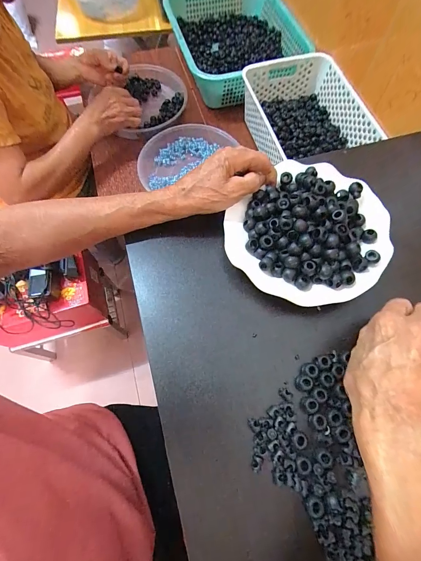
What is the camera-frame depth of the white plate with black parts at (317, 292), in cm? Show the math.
Edges: (224, 246), (394, 247)
Actual size across the line of sight ≈ 18.9 cm
Apparent size = √((394 − 224)² + (247 − 246)²) = 170 px
Focal length ≈ 290 px
Depth = focal length × actual size ÷ apparent size = 290 × 18.9 ÷ 170 = 32.2 cm
